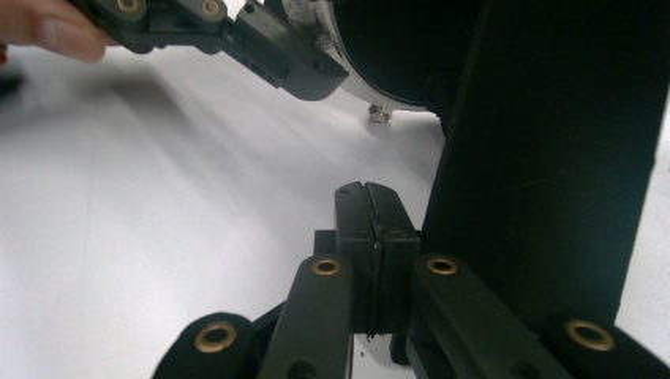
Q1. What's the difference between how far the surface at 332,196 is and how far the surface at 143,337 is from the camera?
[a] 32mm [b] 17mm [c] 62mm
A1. [a]

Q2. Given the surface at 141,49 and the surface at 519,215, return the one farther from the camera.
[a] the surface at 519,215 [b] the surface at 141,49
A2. [b]

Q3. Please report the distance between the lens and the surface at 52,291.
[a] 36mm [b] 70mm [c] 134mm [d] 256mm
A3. [c]

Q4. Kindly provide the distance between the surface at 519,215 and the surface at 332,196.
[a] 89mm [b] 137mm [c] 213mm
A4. [a]

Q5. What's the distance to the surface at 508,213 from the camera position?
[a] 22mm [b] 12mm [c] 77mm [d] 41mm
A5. [c]

